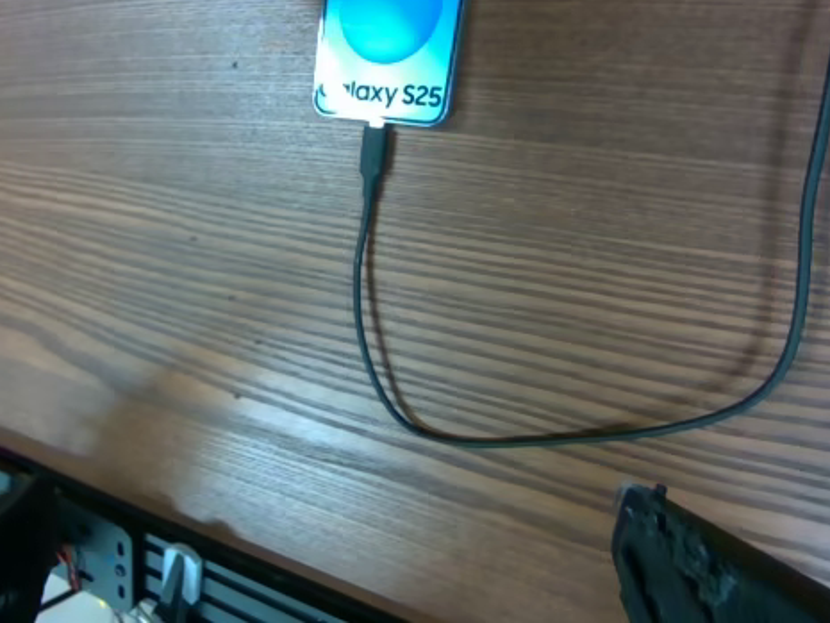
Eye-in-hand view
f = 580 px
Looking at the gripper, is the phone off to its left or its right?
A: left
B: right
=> B
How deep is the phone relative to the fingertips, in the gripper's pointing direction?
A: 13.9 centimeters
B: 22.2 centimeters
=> B
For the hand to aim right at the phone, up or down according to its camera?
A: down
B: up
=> B
